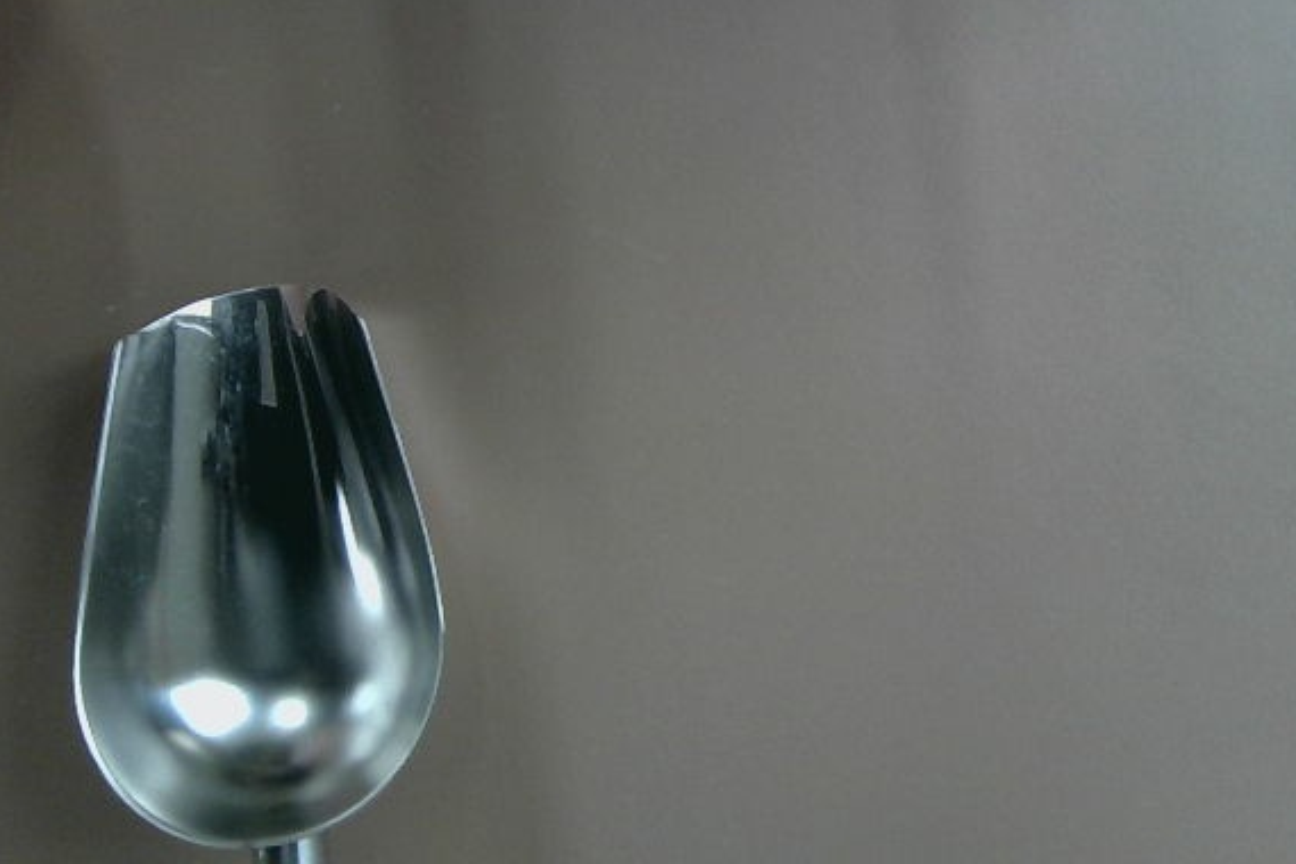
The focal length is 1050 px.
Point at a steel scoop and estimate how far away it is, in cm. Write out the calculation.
Location: (251, 590)
Edge pixels: (83, 562), (437, 586)
Size in the image = √((437 − 83)² + (586 − 562)²) = 355 px
Physical size ≈ 9.5 cm
Distance = focal length × physical size ÷ size in the image = 1050 × 9.5 ÷ 355 = 28.1 cm
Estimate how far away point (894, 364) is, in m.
0.322
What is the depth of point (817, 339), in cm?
32.1
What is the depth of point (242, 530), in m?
0.295
